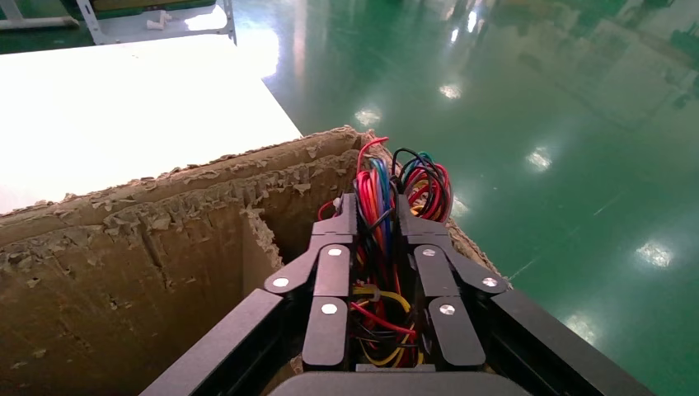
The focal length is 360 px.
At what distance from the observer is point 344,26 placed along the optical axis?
2.305 metres

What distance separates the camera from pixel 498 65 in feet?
6.924

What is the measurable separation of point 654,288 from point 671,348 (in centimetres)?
20.9

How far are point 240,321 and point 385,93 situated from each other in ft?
6.142

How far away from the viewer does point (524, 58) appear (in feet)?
7.199

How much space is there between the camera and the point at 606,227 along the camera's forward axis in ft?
4.373

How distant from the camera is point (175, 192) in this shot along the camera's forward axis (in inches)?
7.71

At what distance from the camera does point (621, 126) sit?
5.823 feet

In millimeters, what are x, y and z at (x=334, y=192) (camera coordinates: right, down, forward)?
(-12, -7, 253)

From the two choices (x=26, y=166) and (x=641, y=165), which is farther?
(x=641, y=165)

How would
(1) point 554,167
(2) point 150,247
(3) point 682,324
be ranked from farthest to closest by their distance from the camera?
(1) point 554,167 → (3) point 682,324 → (2) point 150,247

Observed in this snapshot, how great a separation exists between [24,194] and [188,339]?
1.353 feet

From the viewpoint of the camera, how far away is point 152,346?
27.5 centimetres

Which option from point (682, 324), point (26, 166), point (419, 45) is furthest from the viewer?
point (419, 45)

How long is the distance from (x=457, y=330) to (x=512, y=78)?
224.1cm

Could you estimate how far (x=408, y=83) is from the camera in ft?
6.346

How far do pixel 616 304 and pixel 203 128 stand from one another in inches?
50.57

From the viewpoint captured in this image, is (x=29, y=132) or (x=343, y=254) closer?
(x=343, y=254)

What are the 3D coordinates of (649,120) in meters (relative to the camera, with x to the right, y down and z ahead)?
(1.521, -0.416, 1.822)

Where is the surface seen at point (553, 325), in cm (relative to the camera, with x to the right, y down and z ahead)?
(4.7, 2.9, 8.3)

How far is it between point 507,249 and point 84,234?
4.123 feet

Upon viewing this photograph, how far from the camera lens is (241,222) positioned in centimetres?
22.7
